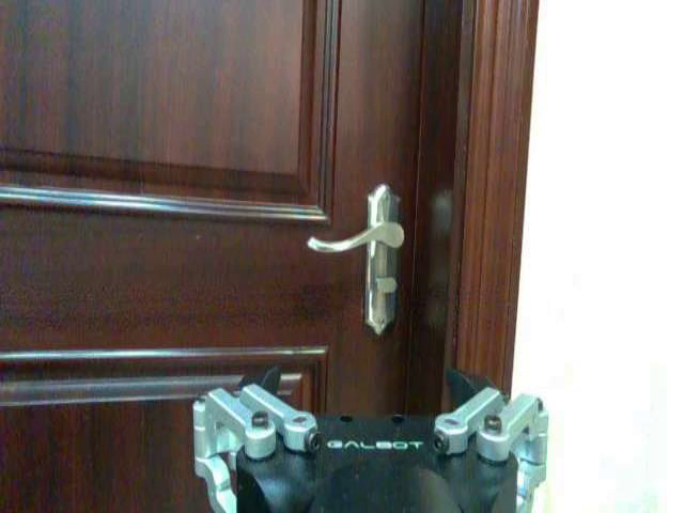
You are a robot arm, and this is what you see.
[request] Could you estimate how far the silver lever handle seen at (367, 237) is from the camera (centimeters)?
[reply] 39.9 centimeters
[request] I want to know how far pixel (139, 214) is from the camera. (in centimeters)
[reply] 38.4 centimeters
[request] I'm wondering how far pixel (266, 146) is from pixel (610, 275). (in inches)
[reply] 17.0 inches
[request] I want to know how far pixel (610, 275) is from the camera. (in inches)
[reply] 16.5 inches
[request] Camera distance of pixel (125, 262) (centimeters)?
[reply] 38.3 centimeters
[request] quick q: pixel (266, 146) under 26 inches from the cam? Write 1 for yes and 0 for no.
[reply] 1
